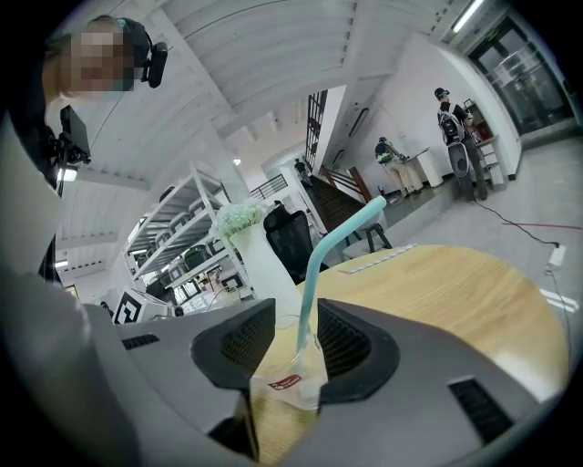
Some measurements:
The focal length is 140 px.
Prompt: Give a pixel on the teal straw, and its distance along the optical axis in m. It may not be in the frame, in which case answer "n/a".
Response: <313, 273>, 0.1 meters

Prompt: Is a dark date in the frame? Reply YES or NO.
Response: NO

